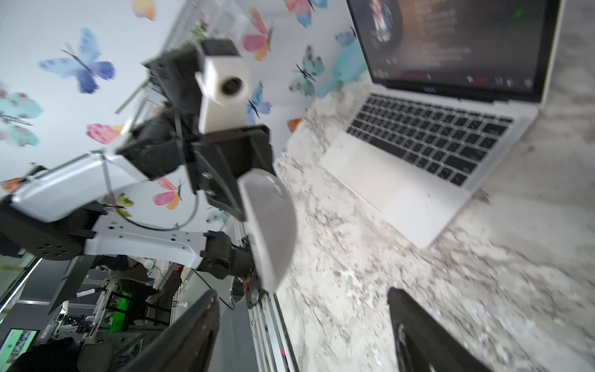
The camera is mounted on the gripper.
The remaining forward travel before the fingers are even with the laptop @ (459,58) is 10.6 in.
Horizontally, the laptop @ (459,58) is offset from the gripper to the right.
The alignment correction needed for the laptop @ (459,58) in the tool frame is 8.6 in to the right and 4.1 in up.
